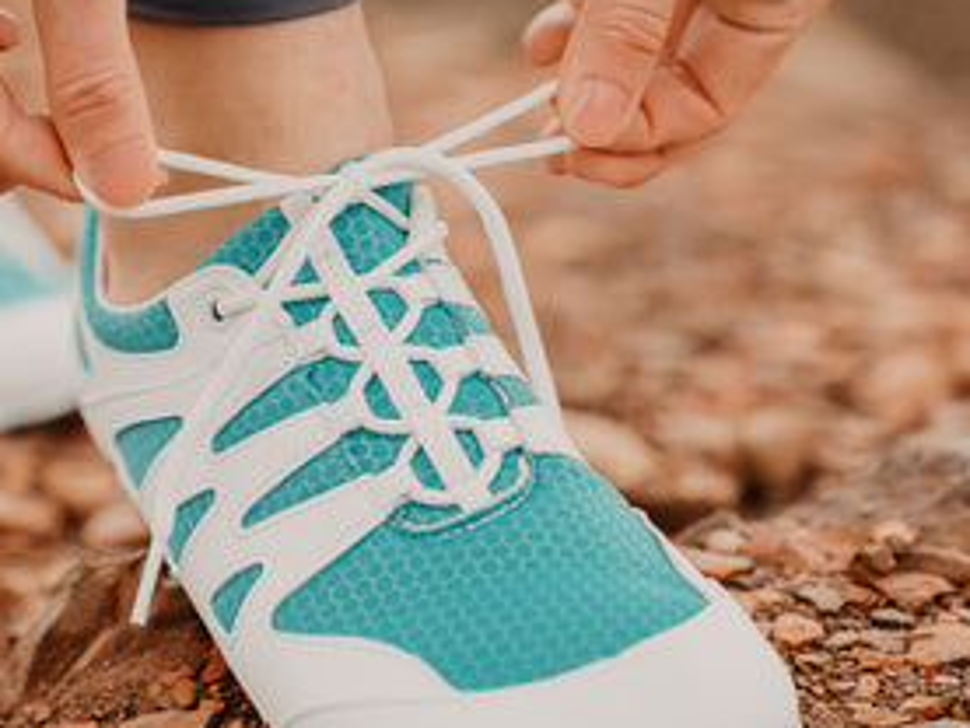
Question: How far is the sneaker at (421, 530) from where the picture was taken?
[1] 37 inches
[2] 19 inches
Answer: [2]

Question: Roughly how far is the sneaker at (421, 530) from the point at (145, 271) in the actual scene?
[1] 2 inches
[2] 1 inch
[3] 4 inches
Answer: [3]

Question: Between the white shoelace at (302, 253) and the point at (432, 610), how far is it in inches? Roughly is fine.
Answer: 3 inches.

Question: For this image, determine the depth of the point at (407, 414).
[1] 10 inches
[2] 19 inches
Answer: [2]

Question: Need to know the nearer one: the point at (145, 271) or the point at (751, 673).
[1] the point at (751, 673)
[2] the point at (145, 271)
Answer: [1]

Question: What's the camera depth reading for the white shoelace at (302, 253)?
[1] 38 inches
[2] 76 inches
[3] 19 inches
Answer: [3]

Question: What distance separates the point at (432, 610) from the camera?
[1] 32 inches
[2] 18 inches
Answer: [2]

